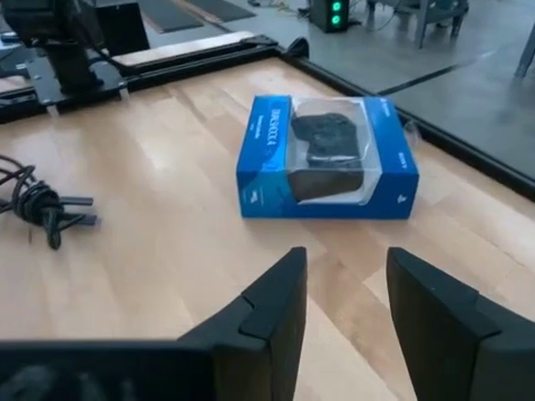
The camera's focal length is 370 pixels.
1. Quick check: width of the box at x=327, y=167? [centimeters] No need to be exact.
18 centimeters
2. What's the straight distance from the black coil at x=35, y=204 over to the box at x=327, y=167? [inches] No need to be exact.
12 inches
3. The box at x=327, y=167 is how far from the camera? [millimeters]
391 millimeters
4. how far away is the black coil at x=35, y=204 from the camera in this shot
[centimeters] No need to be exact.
38 centimeters
